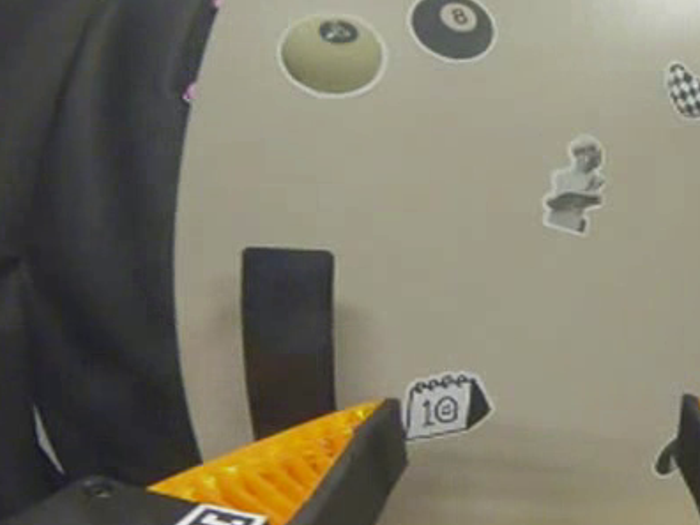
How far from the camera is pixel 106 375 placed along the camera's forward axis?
0.81 meters

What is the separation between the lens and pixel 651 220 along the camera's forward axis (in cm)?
28.9

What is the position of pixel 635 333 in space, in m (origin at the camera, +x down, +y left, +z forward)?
(0.045, -0.154, 0.288)

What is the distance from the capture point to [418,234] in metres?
0.25

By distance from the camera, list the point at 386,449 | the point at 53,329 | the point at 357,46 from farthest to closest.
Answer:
the point at 53,329
the point at 357,46
the point at 386,449

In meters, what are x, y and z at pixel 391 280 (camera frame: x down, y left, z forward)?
(0.008, -0.018, 0.250)

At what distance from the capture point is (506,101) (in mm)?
265

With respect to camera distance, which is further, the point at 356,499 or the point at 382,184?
the point at 382,184

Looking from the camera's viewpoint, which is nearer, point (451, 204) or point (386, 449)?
point (386, 449)

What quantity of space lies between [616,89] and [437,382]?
0.665ft

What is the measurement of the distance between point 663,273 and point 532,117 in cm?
12.7

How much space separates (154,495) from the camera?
0.338 feet

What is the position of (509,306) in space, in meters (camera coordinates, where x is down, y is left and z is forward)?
(0.024, -0.075, 0.267)

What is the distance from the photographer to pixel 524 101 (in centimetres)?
26.8

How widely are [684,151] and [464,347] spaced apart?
190 millimetres

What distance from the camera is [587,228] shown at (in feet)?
0.91

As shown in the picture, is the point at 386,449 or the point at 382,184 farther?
the point at 382,184

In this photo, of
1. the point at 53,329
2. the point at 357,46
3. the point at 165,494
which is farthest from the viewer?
the point at 53,329

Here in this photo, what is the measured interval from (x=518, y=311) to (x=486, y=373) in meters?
0.04

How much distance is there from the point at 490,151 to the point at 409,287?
8.2 centimetres

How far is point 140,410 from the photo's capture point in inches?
31.87

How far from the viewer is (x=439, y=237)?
256mm

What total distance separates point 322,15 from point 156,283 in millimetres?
653
